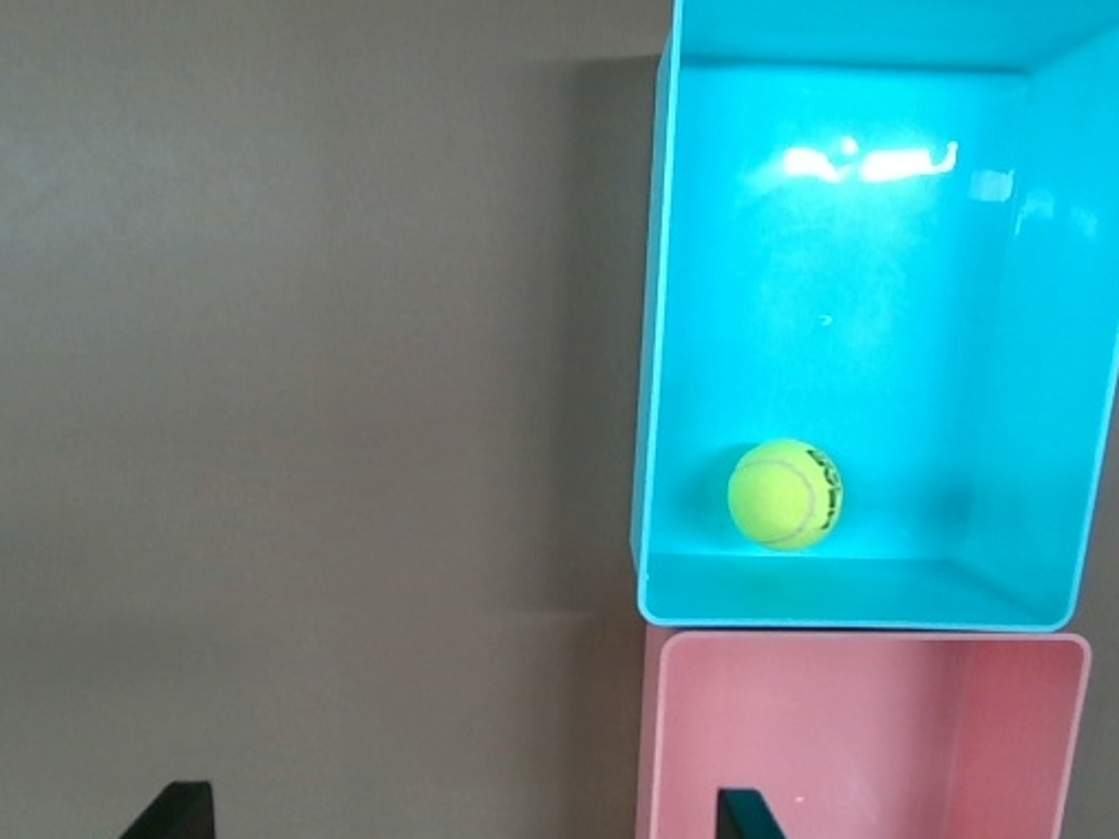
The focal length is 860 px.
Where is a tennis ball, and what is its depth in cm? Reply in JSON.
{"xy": [784, 482], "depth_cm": 48.9}
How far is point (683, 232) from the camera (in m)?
0.508
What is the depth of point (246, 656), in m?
0.564
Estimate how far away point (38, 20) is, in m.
0.474
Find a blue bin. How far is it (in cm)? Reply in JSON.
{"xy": [903, 177], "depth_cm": 50.3}
